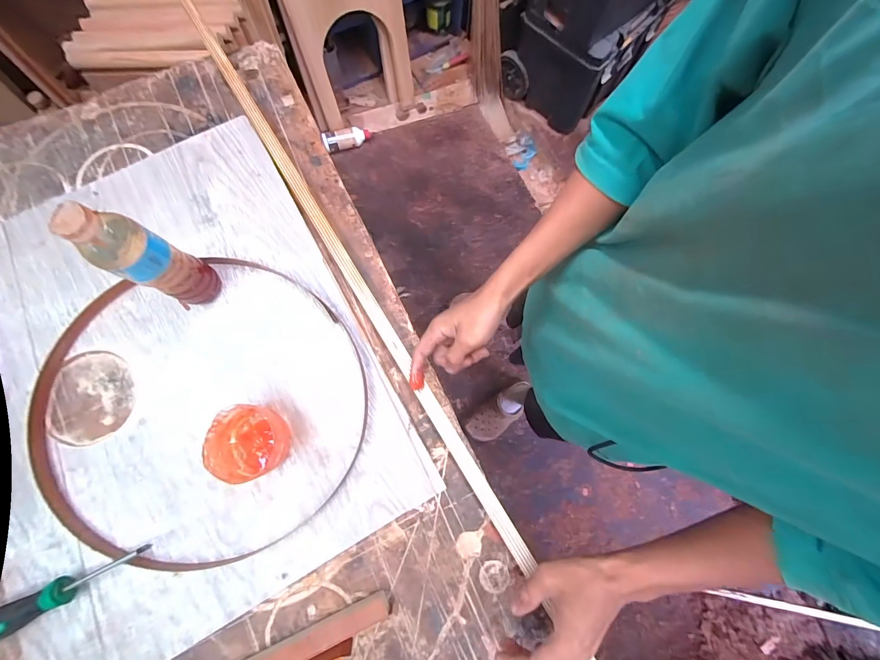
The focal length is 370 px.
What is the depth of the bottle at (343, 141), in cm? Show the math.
Edges: (323, 143), (371, 134)
True span ≈ 19.7 cm
Apparent span = sqrt((371 - 323)^2 + (143 - 134)^2) = 49 px
Distance = focal length * true span / apparent span = 370 * 19.7 / 49 = 148.8 cm
